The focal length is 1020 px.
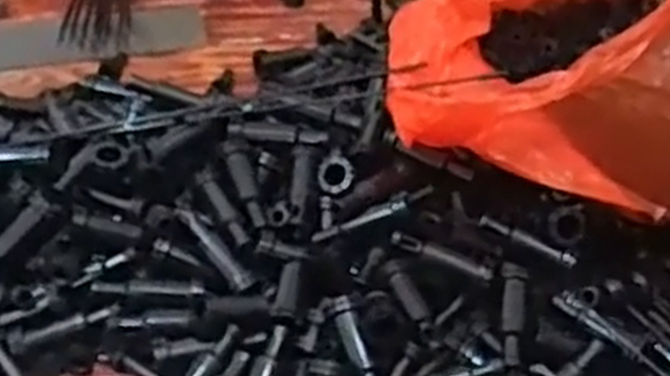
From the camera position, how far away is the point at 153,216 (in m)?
0.689

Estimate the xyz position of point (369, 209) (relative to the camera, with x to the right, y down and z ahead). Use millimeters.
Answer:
(23, 14, 664)

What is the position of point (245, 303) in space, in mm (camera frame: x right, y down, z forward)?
(-53, 70, 622)

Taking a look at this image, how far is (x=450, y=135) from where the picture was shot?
632 millimetres

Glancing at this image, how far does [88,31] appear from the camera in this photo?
94.8 centimetres

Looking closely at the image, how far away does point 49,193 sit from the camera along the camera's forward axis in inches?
26.67

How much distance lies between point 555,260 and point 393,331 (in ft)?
0.413

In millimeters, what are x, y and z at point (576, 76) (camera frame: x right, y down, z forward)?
(148, -68, 620)

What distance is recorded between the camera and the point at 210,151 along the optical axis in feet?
2.329

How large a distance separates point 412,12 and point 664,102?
0.621 ft

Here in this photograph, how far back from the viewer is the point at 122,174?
0.688 meters

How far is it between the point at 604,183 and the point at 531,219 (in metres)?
0.053

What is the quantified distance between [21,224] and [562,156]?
1.137ft

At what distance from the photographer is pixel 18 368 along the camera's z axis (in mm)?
633

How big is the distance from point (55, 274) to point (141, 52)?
341 mm

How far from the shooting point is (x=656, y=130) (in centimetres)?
63.8

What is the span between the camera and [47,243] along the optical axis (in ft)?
2.186

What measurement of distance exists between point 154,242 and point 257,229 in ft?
0.218
